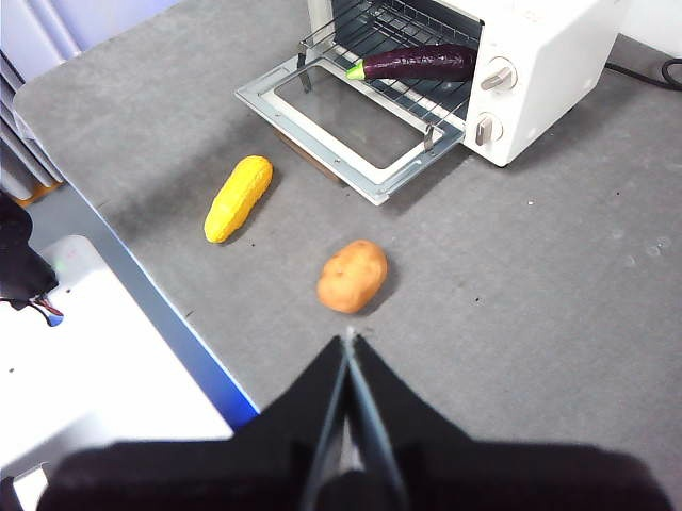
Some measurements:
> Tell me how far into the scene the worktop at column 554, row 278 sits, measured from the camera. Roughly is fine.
0.54 metres.
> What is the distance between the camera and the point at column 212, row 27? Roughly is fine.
0.83 metres.
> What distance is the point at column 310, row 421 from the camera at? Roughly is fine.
0.08 metres.
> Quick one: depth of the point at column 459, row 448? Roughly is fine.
0.06 metres.
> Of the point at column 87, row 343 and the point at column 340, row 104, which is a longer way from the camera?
The point at column 340, row 104.
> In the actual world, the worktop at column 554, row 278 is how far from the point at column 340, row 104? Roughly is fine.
0.39 metres.
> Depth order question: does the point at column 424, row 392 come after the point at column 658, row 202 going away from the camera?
No.
